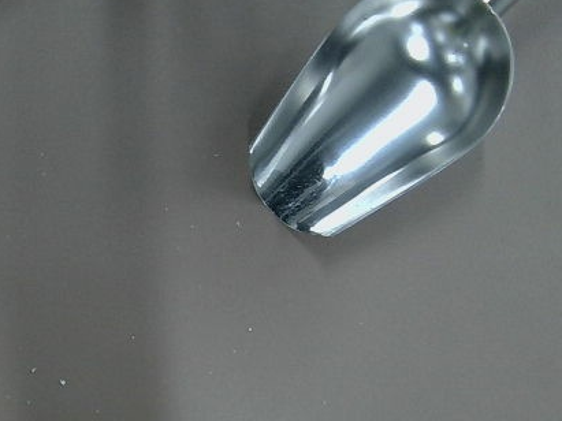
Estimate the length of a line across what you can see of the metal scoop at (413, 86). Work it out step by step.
Real size ≈ 9.6 cm
Edge pixels: (341, 23), (476, 142)
Size in the image = sqrt((476 - 341)^2 + (142 - 23)^2) = 180 px
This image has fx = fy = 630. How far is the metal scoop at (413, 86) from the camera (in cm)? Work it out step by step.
Depth = focal length * real size / size in the image = 630 * 9.6 / 180 = 33.6 cm
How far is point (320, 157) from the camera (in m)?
0.351
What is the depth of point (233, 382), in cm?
37.6
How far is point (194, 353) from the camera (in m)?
0.377
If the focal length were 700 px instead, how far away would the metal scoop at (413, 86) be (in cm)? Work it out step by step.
Depth = focal length * real size / size in the image = 700 * 9.6 / 180 = 37.3 cm
